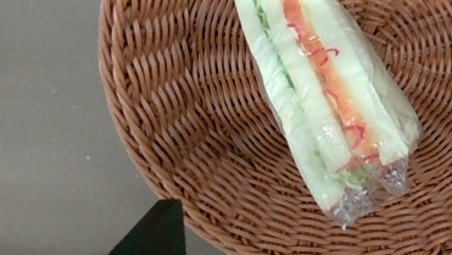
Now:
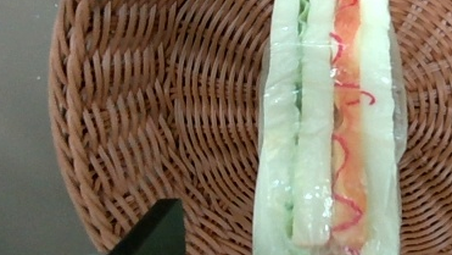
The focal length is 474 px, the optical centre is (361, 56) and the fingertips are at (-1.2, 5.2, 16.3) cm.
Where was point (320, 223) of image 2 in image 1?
[337, 150]
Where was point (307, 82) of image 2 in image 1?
[288, 66]
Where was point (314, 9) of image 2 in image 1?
[269, 14]
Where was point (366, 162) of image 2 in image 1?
[350, 94]
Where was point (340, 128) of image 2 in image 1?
[326, 84]
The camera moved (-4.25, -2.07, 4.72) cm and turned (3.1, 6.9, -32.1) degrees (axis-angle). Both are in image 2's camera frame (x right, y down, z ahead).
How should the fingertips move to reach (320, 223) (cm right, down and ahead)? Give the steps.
Match in image 1: (337, 150)
Lens distortion: small
Corrected for the turn = (337, 150) rotated by (-3.1, -6.9, 32.1) degrees = (226, 134)
Disparity in x = 226 - 320 = -94 px
Pixels from centre = 226 - 361 = -135 px
Depth = (focal length · move right - pixels from centre · move ahead) / disparity = (474 · (-4.25) - (-135) · 4.72) / (-94) = (-2014.5 - (-637.2)) / (-94) = -1377.3 / (-94) = 14.7 cm
Right of the camera = (x - centre x) · depth / focal length = (320 - 361) · 14.7 / 474 = -1.3 cm
Down from the camera = (y - centre y) · depth / focal length = (223 - 56) · 14.7 / 474 = 5.2 cm
Offset = (right, down, depth) - fingertips = (-1.3, 5.2, 14.7) - (-1.2, 5.2, 16.3) = (-0.1, 0.0, -1.6) cm
Is that point where the fingertips would close? yes
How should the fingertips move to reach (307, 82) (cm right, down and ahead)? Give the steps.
Match in image 1: (288, 66)
Lens distortion: small
Corrected for the turn = (288, 66) rotated by (-3.1, -6.9, 32.1) degrees = (230, 34)
Disparity in x = 230 - 307 = -77 px
Pixels from centre = 230 - 361 = -131 px
Depth = (focal length · move right - pixels from centre · move ahead) / disparity = (474 · (-4.25) - (-131) · 4.72) / (-77) = (-2014.5 - (-618.32)) / (-77) = -1396.18 / (-77) = 18.1 cm
Right of the camera = (x - centre x) · depth / focal length = (307 - 361) · 18.1 / 474 = -2.1 cm
Down from the camera = (y - centre y) · depth / focal length = (82 - 56) · 18.1 / 474 = 1.0 cm
Offset = (right, down, depth) - fingertips = (-2.1, 1.0, 18.1) - (-1.2, 5.2, 16.3) = (-0.9, -4.2, 1.8) cm
Is that point where the fingertips would close? no
